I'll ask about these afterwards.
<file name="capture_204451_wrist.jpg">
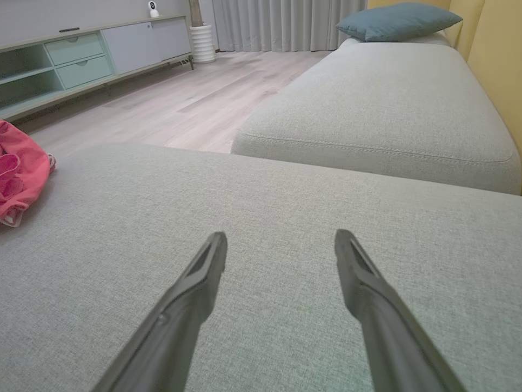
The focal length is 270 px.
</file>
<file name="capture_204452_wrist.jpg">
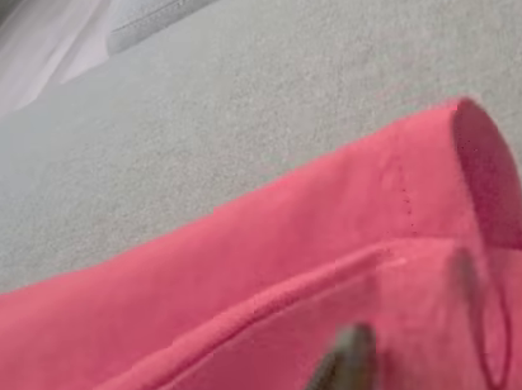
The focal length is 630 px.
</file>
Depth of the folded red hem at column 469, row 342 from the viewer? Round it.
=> about 0.1 m
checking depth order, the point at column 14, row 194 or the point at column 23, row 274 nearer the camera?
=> the point at column 23, row 274
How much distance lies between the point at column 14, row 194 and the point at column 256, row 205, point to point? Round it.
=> about 0.2 m
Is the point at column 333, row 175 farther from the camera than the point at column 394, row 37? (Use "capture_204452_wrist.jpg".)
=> no
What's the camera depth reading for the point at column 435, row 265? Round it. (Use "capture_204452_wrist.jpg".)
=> about 0.1 m
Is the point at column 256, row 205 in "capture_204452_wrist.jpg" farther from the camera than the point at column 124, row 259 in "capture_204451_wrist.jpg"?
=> no
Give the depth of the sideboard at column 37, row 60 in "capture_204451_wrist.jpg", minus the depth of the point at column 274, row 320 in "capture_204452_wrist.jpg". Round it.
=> 1.7 m
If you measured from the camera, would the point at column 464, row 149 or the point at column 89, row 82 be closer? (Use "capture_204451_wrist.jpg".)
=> the point at column 464, row 149
